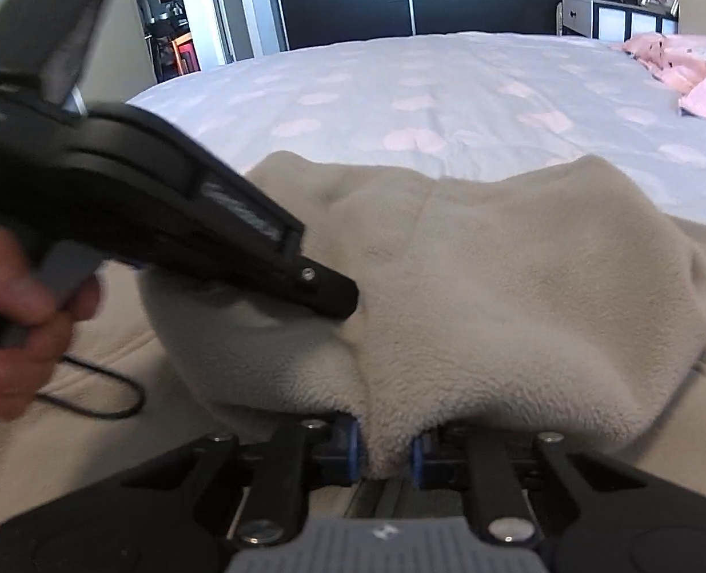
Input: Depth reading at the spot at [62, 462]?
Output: 18.1 centimeters
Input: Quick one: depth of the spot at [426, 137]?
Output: 46.4 centimeters
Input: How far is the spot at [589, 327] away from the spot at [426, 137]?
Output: 37.5 centimeters
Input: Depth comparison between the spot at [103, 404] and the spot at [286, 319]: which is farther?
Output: The spot at [103, 404]
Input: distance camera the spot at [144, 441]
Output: 18.8 centimeters
